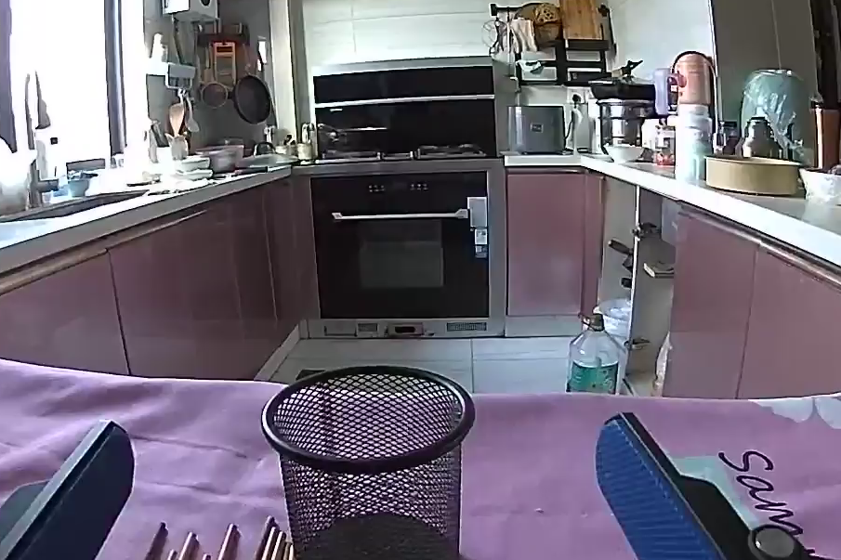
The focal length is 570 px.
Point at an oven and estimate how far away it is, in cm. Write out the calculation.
Position in the image: (412, 250)
Edge pixels: (315, 249), (504, 247)
Span in pixels = √((504 − 315)² + (249 − 247)²) = 189 px
Physical span ≈ 82.6 cm
Depth = focal length × physical span ÷ span in pixels = 570 × 82.6 ÷ 189 = 249.1 cm
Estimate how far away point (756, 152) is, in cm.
109.2
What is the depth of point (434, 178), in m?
2.36
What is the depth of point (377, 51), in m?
2.81
